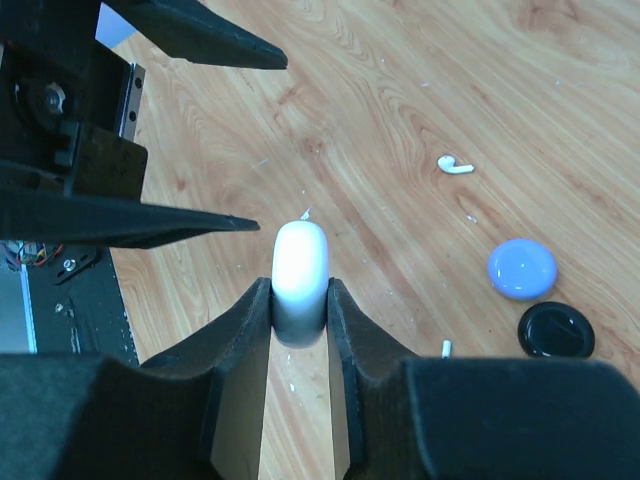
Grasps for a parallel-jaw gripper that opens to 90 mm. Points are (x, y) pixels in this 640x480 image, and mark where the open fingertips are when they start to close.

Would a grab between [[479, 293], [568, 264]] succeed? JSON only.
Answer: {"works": true}

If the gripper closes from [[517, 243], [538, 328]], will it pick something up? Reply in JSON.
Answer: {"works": false, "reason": "blocked"}

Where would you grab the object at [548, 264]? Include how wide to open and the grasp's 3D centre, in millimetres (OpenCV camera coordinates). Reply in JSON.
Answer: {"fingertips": [[463, 280], [578, 265]], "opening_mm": 87, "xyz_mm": [164, 29, 313]}

